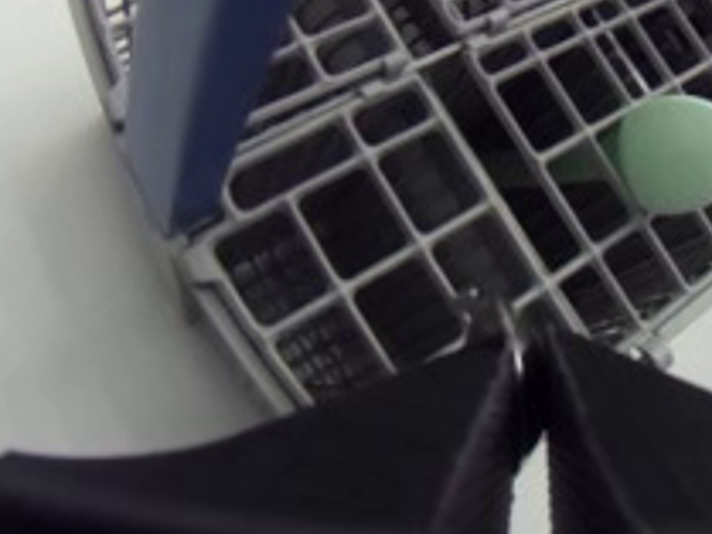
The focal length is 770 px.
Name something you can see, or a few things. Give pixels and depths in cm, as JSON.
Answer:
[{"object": "green spoon", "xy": [676, 151], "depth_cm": 13.9}]

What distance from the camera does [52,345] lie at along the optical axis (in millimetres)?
239

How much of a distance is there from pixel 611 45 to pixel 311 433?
0.423 feet

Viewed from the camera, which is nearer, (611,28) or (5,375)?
(611,28)

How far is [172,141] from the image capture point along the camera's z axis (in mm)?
100

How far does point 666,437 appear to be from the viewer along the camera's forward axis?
60 millimetres

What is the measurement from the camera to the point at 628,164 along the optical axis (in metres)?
0.147

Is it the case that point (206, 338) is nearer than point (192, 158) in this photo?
No

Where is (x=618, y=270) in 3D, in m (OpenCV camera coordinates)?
(0.054, 0.001, 0.154)

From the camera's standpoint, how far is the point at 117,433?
0.237 meters

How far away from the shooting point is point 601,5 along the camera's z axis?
0.532ft

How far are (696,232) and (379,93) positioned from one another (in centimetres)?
7.5

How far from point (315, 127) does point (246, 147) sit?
0.044ft

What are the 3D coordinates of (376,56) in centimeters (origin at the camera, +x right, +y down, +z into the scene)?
(0.3, -4.1, 14.7)

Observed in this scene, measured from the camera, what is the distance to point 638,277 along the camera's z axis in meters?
0.152

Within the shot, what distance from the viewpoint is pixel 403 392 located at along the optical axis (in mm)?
80

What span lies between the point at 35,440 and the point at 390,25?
17.5 centimetres

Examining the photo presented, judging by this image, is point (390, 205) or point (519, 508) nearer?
point (390, 205)
